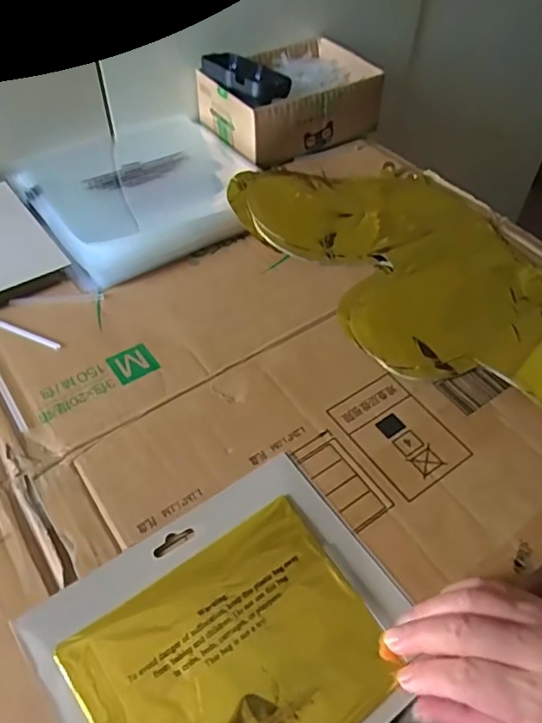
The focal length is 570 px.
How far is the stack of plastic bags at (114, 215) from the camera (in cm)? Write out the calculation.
Endpoints: (55, 242), (252, 164)
Physical size: about 22.9 cm
Apparent size = sqrt((252 - 55)^2 + (242 - 164)^2) = 212 px
Distance from the camera = focal length * physical size / apparent size = 570 * 22.9 / 212 = 61.6 cm
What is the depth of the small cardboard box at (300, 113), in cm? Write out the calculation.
Endpoints: (200, 122), (384, 74)
Physical size: about 22.8 cm
Apparent size = sqrt((384 - 200)^2 + (122 - 74)^2) = 190 px
Distance from the camera = focal length * physical size / apparent size = 570 * 22.8 / 190 = 68.4 cm
